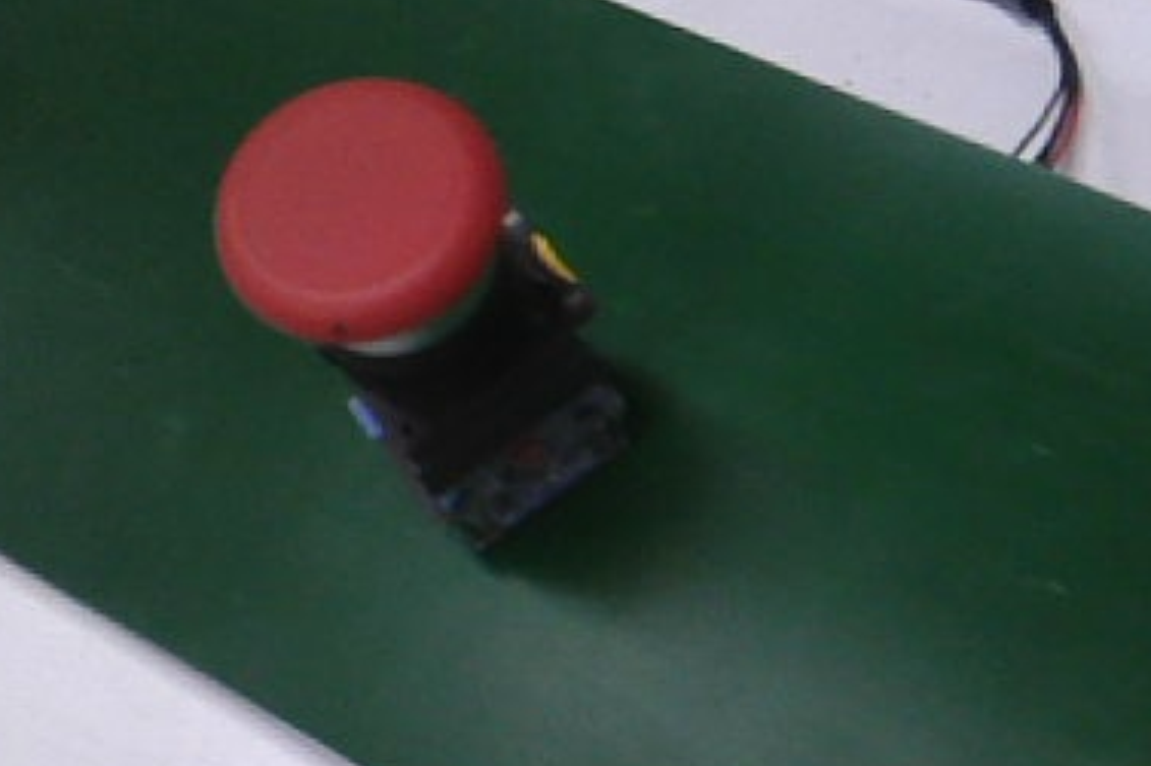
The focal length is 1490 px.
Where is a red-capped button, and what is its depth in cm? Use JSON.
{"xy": [361, 202], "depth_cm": 18.3}
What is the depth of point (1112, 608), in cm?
23.3
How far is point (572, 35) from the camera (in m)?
0.285
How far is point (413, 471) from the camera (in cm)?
23.1
